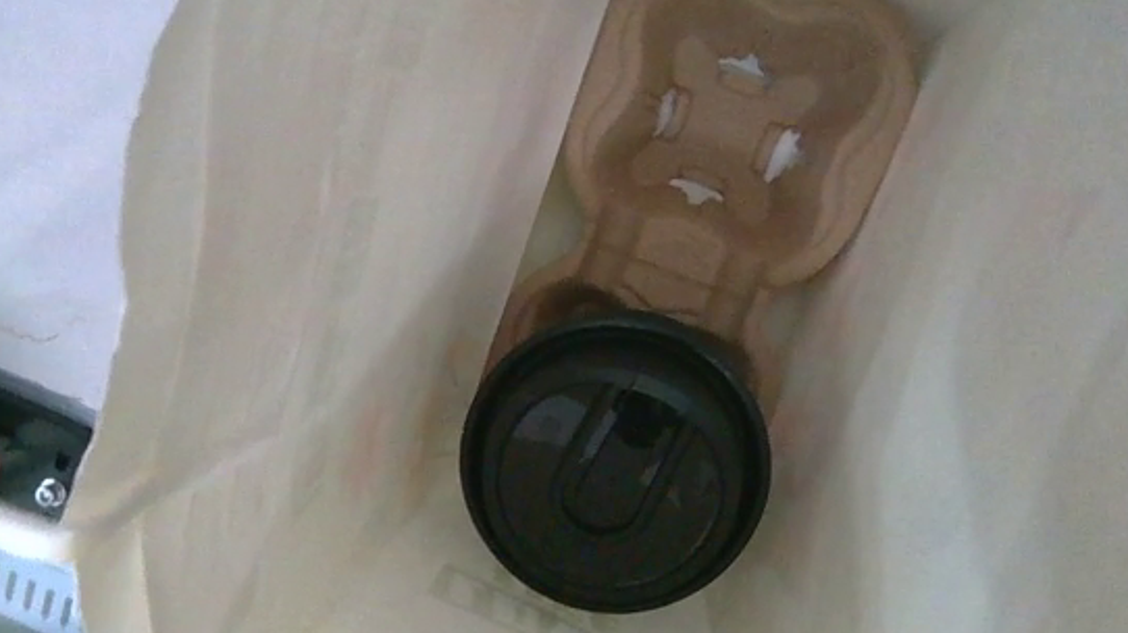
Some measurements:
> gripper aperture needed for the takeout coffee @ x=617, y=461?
Roughly 3.4 inches.
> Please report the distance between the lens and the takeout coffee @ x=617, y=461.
Roughly 8.8 inches.
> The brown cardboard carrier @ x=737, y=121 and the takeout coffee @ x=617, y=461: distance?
Roughly 6.6 inches.
